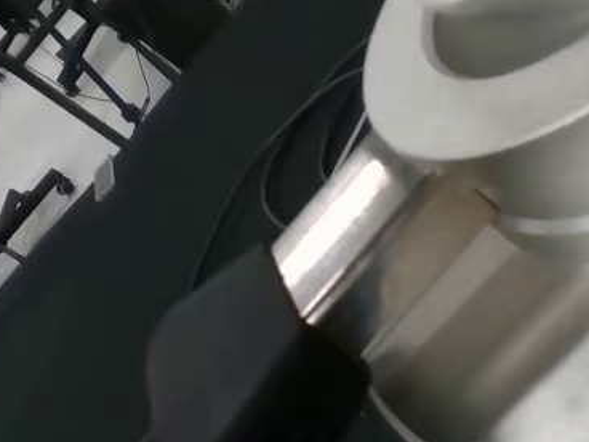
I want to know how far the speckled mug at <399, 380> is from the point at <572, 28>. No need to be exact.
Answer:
This photo doesn't show any speckled mug.
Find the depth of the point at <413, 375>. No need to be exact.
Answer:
Approx. 15 cm.
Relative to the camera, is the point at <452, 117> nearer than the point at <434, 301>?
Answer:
Yes.
